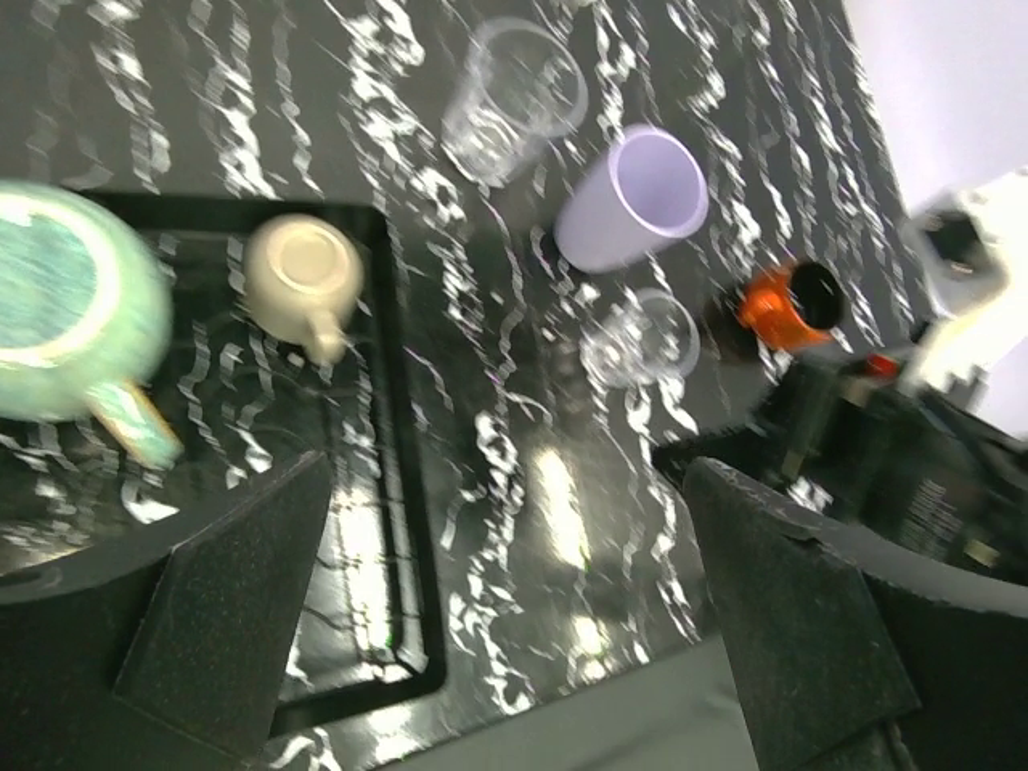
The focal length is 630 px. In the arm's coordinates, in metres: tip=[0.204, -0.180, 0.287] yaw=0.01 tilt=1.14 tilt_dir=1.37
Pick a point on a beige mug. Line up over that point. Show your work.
Beige mug: at (301, 265)
Going straight down, the gripper lands at: (327, 511)
Offset right in the image ≈ -0.036 m
Offset up in the image ≈ 0.128 m
Image right, in the arm's axes = (cos(yaw), sin(yaw)) = (cos(0.01), sin(0.01)) = (1.000, 0.010)
Image up, in the arm's axes = (-sin(yaw), cos(yaw)) = (-0.010, 1.000)
Move = offset right × image right + offset up × image up = -0.036 × (1.000, 0.010) + 0.128 × (-0.010, 1.000) = (-0.037, 0.128) m
New position = tip + move = (0.204, -0.180) + (-0.037, 0.128) = (0.167, -0.052) m
Distance to move = √((-0.037)² + 0.128²) = 0.133 m
Lined up to begin with (within 0.02 m)? 0.133 ≥ 0.02, so no
